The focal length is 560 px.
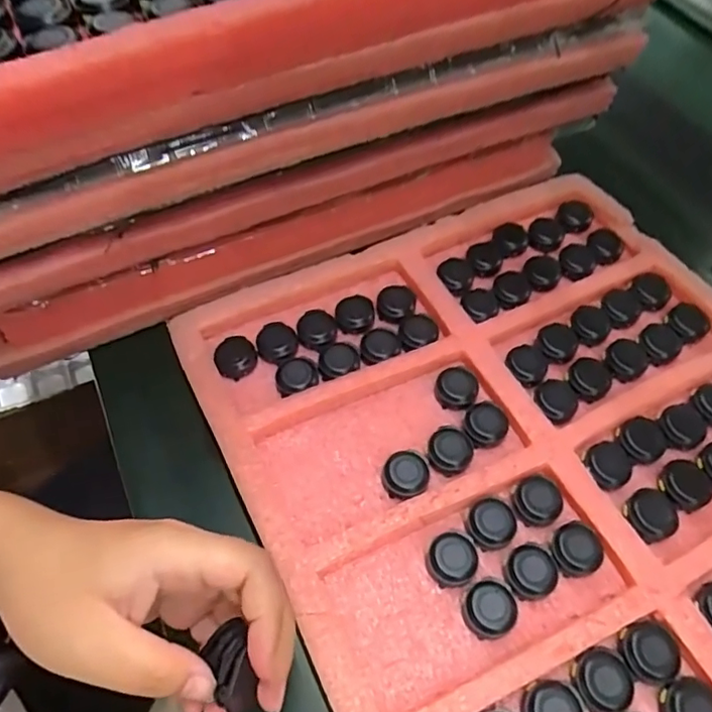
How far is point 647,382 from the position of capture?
1.276 ft

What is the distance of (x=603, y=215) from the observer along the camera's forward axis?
1.527ft

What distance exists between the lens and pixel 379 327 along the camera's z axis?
417 millimetres

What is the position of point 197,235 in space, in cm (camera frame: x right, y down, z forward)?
(-10.6, -8.1, 37.8)

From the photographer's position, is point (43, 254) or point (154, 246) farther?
point (154, 246)

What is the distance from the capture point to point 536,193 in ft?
1.568

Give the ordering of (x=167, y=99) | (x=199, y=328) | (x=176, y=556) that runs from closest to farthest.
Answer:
(x=176, y=556)
(x=167, y=99)
(x=199, y=328)

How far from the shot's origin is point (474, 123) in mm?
405

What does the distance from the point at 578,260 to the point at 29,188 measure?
0.379m

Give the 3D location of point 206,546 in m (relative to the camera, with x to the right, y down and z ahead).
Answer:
(-0.063, 0.080, 0.237)

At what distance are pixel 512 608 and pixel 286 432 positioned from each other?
0.566 feet

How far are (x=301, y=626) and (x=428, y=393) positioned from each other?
0.557 feet

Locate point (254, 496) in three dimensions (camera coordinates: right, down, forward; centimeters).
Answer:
(-6.1, 8.5, 34.2)

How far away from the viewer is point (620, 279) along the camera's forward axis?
1.425 ft

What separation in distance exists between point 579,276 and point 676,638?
0.251m

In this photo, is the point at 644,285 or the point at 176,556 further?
the point at 644,285

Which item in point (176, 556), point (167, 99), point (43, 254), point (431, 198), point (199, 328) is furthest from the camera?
point (431, 198)

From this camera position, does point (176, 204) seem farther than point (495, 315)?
No

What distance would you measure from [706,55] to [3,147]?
82.0cm

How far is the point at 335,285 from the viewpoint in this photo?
437mm

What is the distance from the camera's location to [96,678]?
0.222 metres

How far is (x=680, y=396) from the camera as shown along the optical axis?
0.383 m

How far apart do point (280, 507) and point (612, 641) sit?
0.200 metres
